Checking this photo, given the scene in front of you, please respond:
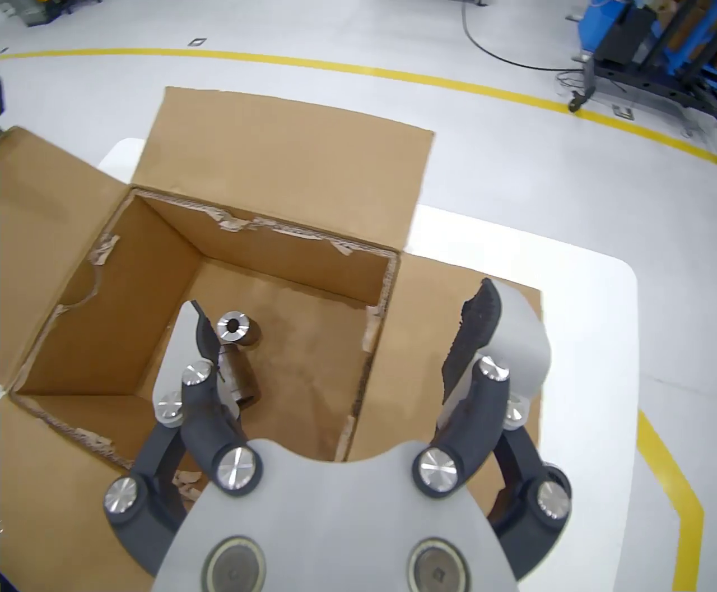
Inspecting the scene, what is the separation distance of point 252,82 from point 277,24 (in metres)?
0.799

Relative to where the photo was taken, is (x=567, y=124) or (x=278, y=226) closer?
(x=278, y=226)

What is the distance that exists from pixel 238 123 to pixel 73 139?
2.119m

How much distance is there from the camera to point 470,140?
1348 mm

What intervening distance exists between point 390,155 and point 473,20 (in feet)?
8.656

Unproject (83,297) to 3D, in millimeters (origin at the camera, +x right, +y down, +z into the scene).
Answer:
(-270, 13, 261)

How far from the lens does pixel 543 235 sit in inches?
43.33

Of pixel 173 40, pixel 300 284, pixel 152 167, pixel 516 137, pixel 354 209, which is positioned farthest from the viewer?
pixel 173 40

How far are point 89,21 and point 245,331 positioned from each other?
166.33 inches

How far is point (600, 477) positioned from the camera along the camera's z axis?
0.290m

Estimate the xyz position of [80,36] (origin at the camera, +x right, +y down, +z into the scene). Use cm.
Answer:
(-253.6, -237.9, 218.5)

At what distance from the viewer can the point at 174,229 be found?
1.147 feet

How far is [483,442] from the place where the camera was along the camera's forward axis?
63mm

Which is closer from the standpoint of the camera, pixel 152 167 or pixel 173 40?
pixel 152 167

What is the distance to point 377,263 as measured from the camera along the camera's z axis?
0.257m

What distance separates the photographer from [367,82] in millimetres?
1600

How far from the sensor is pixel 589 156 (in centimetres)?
126.2

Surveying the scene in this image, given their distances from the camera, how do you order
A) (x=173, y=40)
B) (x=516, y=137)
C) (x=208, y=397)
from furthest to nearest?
1. (x=173, y=40)
2. (x=516, y=137)
3. (x=208, y=397)

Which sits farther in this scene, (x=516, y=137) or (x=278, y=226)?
(x=516, y=137)

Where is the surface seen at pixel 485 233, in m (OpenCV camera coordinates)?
(0.220, -0.082, 0.419)

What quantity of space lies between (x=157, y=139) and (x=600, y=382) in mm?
622

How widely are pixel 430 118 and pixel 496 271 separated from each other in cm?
139.7

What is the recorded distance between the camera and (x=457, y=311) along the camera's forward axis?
0.703 ft
